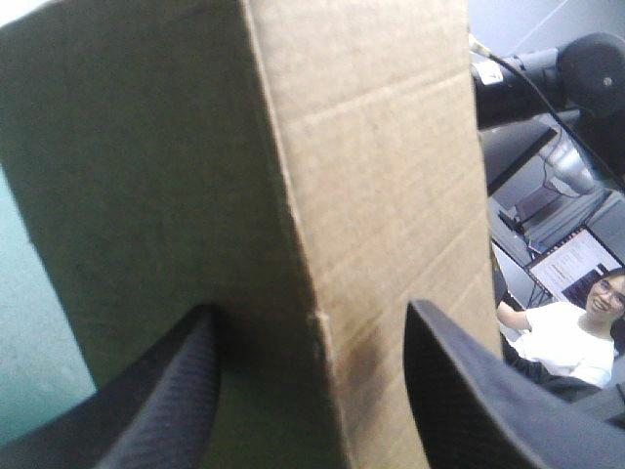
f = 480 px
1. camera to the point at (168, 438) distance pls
approx. 8.1 centimetres
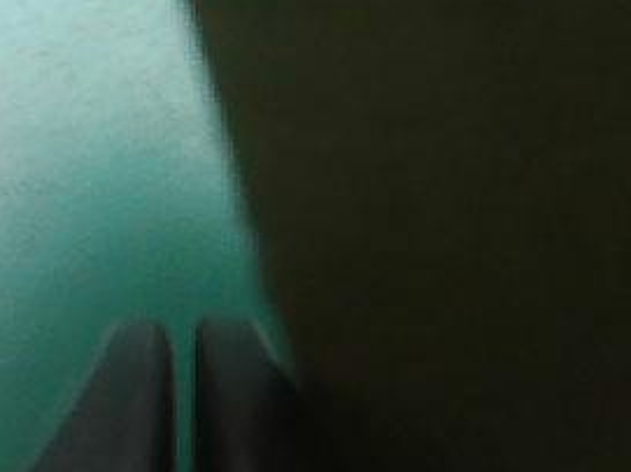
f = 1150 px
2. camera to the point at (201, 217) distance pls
approx. 38.1 centimetres
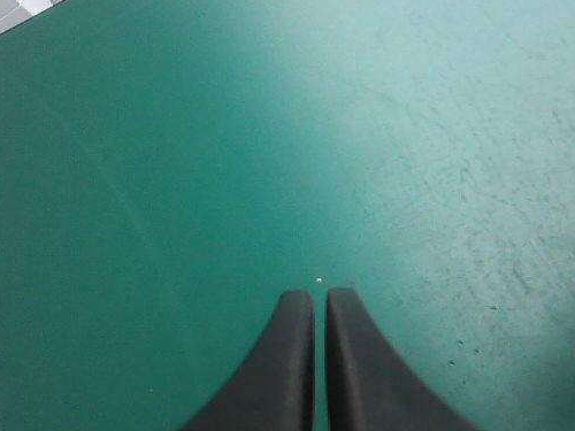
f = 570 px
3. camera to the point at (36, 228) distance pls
approx. 47.1 centimetres
